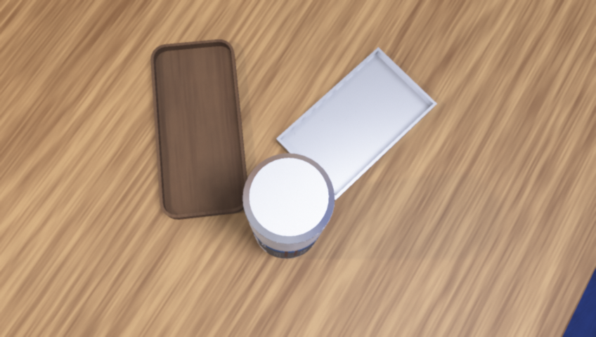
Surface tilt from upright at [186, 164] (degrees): 90
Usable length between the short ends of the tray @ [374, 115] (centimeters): 11.4
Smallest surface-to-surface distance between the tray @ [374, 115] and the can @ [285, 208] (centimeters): 1.5
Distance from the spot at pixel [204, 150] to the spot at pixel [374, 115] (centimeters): 14.3
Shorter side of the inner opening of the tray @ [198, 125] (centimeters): 6.5
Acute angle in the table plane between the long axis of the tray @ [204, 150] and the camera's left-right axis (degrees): 83
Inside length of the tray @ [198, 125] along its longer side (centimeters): 14.2
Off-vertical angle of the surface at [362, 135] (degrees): 90
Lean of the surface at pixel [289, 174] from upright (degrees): 90
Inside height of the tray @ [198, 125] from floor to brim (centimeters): 0.8
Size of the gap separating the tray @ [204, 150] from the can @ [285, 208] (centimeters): 0.9
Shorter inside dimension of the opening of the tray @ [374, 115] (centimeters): 6.4
